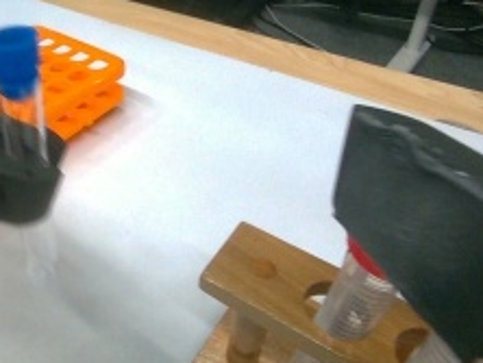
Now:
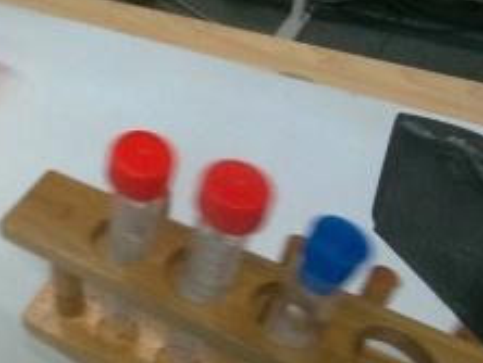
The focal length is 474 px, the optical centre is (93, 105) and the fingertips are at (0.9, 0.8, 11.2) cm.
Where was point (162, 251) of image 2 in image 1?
[390, 331]
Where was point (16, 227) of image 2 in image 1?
[218, 281]
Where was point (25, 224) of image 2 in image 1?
[228, 280]
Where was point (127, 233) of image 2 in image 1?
[350, 309]
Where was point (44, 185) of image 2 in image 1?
[240, 238]
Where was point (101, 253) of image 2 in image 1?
[316, 322]
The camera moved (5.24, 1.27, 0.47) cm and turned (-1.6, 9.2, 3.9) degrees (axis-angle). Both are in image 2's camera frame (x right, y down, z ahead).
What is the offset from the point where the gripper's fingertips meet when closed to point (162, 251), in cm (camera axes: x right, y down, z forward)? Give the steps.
Match in image 1: (390, 331)
Lens distortion: small
Without the rotation = (390, 331) rotated by (1.6, -9.2, -3.9) degrees = (303, 281)
Shift in x = 303 - 162 = 141 px
Pixels from centre = 303 - 93 = 210 px
Depth = (focal length · move right - pixels from centre · move ahead) / shift = (474 · 5.24 - 210 · 0.47) / 141 = (2483.76 - 98.7) / 141 = 2385.06 / 141 = 16.9 cm
Right of the camera = (x - centre x) · depth / focal length = (162 - 93) · 16.9 / 474 = 2.5 cm
Down from the camera = (y - centre y) · depth / focal length = (251 - 105) · 16.9 / 474 = 5.2 cm
Offset = (right, down, depth) - fingertips = (2.5, 5.2, 16.9) - (0.9, 0.8, 11.2) = (1.6, 4.4, 5.7) cm
Between the fingers? no
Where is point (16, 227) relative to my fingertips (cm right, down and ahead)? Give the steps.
Match in image 1: (218, 281)
Lens distortion: small
Without the rotation = (218, 281) rotated by (1.6, -9.2, -3.9) degrees = (149, 255)
Shift in x = 149 - 16 = 133 px
Pixels from centre = 149 - 93 = 56 px
Depth = (focal length · move right - pixels from centre · move ahead) / shift = (474 · 5.24 - 56 · 0.47) / 133 = (2483.76 - 26.32) / 133 = 2457.44 / 133 = 18.5 cm
Right of the camera = (x - centre x) · depth / focal length = (16 - 93) · 18.5 / 474 = -3.0 cm
Down from the camera = (y - centre y) · depth / focal length = (227 - 105) · 18.5 / 474 = 4.8 cm
Offset = (right, down, depth) - fingertips = (-3.0, 4.8, 18.5) - (0.9, 0.8, 11.2) = (-3.9, 4.0, 7.3) cm
Between the fingers? no
